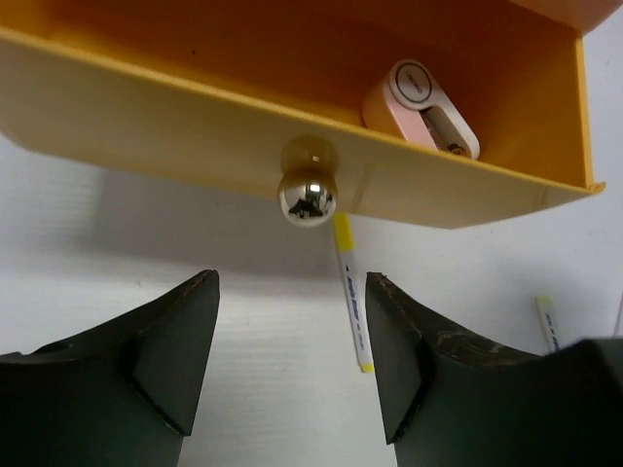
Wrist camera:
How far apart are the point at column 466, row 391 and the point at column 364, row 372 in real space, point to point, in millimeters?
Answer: Approximately 249 millimeters.
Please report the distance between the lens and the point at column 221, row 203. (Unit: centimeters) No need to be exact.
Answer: Approximately 27 centimeters.
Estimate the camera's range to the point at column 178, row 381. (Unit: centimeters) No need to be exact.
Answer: Approximately 10 centimeters.
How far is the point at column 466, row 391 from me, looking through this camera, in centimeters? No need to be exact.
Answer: Approximately 6 centimeters.
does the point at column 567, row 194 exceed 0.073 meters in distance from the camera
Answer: Yes.
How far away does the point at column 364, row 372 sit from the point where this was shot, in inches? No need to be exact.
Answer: Approximately 11 inches.
